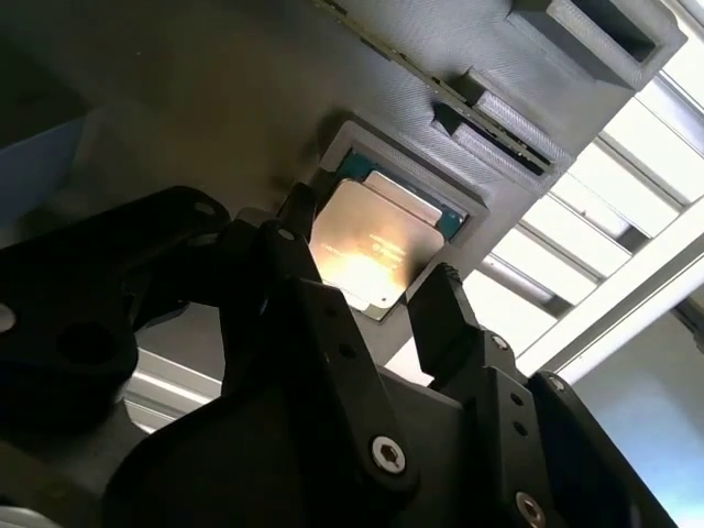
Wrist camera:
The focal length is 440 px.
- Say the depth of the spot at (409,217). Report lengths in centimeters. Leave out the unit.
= 14.5
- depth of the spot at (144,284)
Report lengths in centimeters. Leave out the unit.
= 8.7
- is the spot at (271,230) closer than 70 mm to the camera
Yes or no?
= no
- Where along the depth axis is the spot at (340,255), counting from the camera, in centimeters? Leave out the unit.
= 15.4
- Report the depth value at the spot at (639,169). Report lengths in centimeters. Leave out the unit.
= 15.8
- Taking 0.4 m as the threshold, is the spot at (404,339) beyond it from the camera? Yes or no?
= no
